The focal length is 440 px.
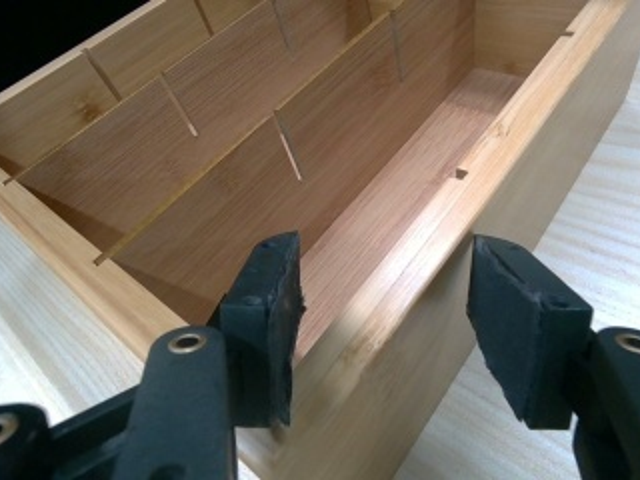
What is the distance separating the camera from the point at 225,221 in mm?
146

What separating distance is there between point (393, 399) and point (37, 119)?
18.7 cm

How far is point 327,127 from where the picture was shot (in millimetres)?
172

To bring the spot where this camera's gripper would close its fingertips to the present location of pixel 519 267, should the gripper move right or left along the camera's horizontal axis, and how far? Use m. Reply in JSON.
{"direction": "right", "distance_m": 0.019}

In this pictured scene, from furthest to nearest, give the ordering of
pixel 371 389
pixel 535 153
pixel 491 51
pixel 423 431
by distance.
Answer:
pixel 491 51 > pixel 423 431 > pixel 535 153 > pixel 371 389

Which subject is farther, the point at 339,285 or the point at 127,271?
the point at 339,285

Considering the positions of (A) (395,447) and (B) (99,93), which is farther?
(B) (99,93)

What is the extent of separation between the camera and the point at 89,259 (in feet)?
0.362

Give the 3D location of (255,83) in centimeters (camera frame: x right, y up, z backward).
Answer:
(-3.2, 7.7, -21.6)

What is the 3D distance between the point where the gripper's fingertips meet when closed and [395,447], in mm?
49

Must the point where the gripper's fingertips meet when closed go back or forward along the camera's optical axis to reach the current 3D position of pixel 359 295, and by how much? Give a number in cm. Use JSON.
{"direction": "back", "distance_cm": 2.9}

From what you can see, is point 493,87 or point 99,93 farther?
point 493,87

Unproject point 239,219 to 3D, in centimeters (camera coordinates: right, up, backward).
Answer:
(-2.8, 0.7, -15.2)

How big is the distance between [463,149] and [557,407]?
174 mm

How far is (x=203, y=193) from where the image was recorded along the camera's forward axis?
131 mm

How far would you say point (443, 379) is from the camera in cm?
12.8

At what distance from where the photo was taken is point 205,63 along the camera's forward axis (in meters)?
0.193

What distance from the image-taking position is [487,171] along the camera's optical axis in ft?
0.307

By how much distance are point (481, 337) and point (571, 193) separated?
5.38 inches

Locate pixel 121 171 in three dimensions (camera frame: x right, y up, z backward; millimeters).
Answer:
(-82, 29, -186)

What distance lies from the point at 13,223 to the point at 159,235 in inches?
1.89

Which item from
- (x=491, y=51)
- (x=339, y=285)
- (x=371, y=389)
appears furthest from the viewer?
(x=491, y=51)

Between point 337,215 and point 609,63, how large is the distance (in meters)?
0.123

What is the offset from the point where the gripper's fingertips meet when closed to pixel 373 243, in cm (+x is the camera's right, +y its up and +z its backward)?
(0.8, 0.5, -8.6)

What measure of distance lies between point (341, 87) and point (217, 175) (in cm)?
6.5

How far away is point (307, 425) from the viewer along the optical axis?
2.84 inches

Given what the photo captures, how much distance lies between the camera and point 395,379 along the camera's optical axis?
0.089 meters
